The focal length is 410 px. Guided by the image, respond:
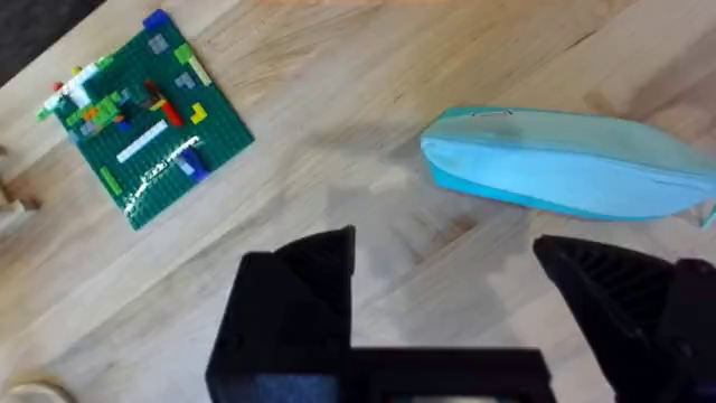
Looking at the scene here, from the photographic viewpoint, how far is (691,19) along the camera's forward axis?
0.362 m

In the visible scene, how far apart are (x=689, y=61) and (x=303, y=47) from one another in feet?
1.154

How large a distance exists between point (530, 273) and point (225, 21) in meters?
0.389

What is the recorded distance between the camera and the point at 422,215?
0.401 meters

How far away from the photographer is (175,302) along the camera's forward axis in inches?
17.18

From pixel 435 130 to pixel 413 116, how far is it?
5.6cm

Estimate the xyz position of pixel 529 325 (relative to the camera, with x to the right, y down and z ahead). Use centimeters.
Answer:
(17.0, 11.6, 39.9)

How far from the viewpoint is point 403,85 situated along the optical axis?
39.3cm

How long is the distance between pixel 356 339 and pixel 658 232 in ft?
0.999

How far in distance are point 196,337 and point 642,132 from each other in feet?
1.487

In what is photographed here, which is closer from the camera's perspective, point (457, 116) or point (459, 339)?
point (457, 116)

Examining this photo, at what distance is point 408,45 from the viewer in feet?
1.277

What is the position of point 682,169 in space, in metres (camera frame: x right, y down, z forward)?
(0.230, -0.025, 0.286)

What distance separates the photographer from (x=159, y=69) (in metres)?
0.413

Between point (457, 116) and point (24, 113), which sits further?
point (24, 113)

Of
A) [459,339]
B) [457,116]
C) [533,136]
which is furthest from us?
[459,339]

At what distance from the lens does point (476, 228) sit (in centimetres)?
39.6

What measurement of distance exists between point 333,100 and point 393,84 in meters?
0.060

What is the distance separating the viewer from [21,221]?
445 millimetres

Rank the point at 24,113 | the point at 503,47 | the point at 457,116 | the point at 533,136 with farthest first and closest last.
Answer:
1. the point at 24,113
2. the point at 503,47
3. the point at 457,116
4. the point at 533,136

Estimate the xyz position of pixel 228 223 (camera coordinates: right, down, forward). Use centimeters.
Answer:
(-13.1, 1.8, 42.3)

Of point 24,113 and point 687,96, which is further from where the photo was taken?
point 24,113

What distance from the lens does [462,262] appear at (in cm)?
40.0
